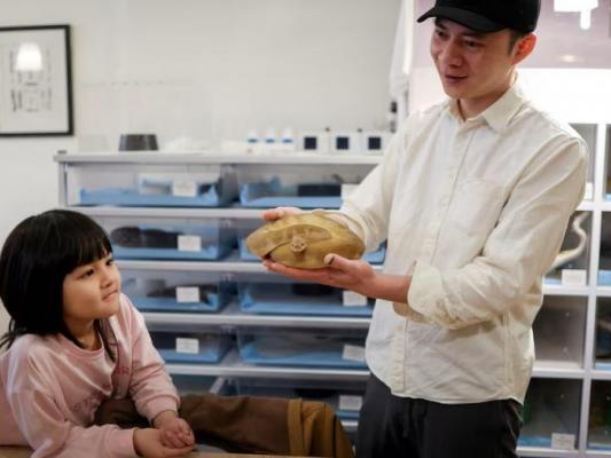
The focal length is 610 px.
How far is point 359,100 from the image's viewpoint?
244 cm

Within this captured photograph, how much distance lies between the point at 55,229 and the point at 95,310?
0.56 ft

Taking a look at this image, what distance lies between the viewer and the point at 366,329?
2.05 meters

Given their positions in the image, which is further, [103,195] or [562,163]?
[103,195]

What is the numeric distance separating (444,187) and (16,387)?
84 centimetres

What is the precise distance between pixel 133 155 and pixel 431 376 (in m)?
1.32

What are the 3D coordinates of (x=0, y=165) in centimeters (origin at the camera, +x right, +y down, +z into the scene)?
(-131, -27, 263)

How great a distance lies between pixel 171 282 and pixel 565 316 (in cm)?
135

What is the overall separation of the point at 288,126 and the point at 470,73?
1.51 m

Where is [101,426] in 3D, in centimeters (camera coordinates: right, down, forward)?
(-37, 35, 110)

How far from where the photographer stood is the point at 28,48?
2.51 metres

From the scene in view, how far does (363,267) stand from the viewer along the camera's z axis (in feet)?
3.28

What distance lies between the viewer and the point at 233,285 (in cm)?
218

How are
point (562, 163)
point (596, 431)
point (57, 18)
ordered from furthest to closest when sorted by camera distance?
point (57, 18) → point (596, 431) → point (562, 163)

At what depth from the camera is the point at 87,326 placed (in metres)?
1.22

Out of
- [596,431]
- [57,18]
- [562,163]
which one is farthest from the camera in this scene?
[57,18]

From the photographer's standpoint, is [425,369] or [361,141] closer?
[425,369]

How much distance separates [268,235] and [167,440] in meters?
0.40

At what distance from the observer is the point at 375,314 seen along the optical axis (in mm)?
1217

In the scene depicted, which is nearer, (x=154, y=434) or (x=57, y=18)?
(x=154, y=434)

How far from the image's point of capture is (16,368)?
1095 mm

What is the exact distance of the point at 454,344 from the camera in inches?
42.1

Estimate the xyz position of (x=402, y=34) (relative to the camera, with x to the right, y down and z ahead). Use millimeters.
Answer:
(303, -605, 1887)
